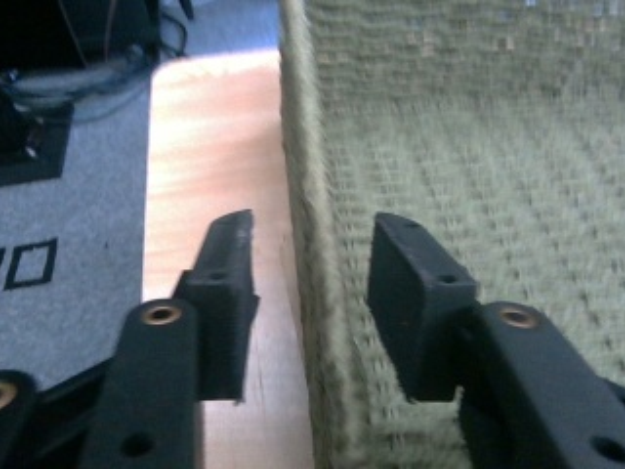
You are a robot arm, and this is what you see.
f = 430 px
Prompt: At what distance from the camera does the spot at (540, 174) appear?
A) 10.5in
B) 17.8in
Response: A)

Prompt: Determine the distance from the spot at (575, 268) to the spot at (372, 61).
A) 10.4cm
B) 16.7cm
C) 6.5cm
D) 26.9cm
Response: B)

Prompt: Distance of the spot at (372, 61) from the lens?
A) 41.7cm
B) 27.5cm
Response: B)

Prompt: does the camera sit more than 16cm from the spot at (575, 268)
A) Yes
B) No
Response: A)

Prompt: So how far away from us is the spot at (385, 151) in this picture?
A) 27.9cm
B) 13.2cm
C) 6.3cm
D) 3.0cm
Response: A)

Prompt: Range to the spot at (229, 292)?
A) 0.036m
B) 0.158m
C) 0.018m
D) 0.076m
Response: D)

